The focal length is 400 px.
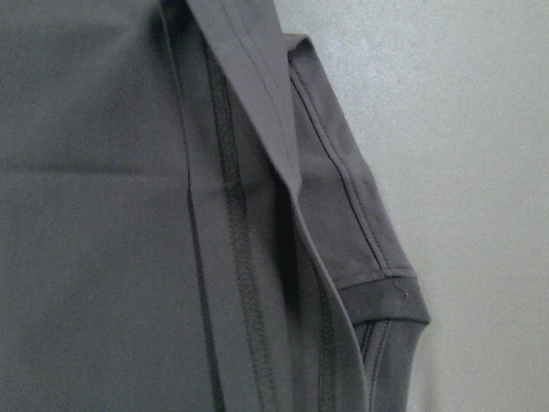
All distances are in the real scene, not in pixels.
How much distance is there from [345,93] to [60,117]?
0.400ft

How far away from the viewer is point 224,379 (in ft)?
0.525

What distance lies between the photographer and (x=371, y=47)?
7.21 inches

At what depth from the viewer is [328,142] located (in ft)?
0.573

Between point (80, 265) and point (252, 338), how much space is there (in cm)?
7.5

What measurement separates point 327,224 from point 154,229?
0.072m

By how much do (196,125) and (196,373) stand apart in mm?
103

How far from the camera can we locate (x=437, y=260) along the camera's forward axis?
0.177m

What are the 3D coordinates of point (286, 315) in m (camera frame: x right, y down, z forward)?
(0.005, 0.045, 0.162)

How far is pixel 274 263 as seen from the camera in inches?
6.51

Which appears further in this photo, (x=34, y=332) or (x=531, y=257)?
(x=531, y=257)

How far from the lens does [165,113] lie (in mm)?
170

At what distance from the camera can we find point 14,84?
0.535 ft

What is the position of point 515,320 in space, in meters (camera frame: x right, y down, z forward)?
(0.108, 0.052, 0.178)

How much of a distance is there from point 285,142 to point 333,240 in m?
0.046

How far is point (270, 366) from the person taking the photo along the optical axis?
0.527 feet

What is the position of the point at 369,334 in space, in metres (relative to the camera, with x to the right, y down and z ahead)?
(0.039, 0.054, 0.164)

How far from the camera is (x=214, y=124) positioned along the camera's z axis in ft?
0.562

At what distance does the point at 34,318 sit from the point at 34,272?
0.018 m

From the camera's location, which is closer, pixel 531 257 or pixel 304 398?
pixel 304 398
